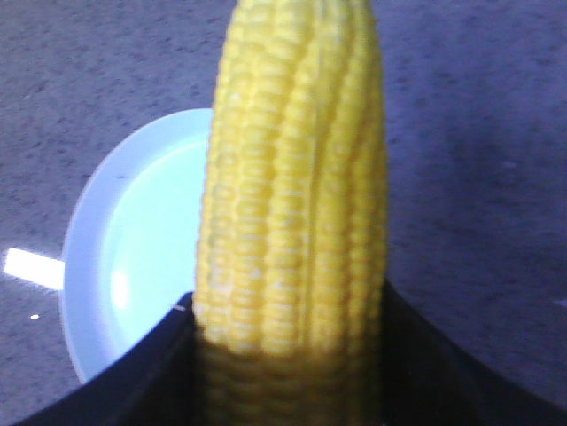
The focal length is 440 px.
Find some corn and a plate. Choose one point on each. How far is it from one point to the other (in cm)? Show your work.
Corn: pixel (292, 248), depth ≈ 8.8 cm
Plate: pixel (130, 240), depth ≈ 27.4 cm
Gap across the image ≈ 9.7 cm
Depth gap = 27.4 - 8.8 = 18.6 cm
Straight-line distance = √(gap across the image² + depth gap²) = √(9.7² + 18.6²) = 21.0 cm
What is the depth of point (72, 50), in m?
0.334
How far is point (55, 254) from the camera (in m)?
0.302
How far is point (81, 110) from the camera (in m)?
0.317
